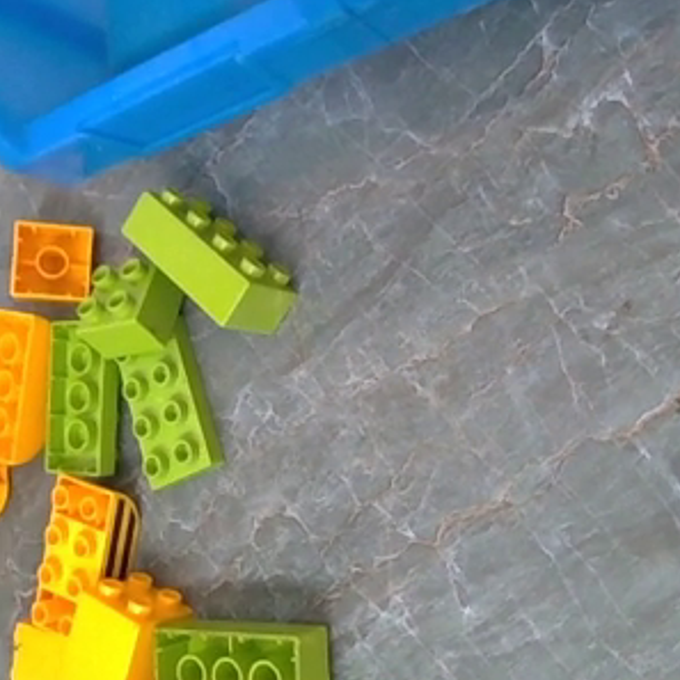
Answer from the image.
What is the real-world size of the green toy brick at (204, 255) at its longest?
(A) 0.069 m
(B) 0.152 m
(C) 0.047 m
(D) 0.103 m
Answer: A
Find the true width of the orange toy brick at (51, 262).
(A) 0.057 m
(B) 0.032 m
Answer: B
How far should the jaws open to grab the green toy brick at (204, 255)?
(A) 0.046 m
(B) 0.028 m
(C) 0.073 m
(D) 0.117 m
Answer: B
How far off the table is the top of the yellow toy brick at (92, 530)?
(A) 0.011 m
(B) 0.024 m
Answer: B
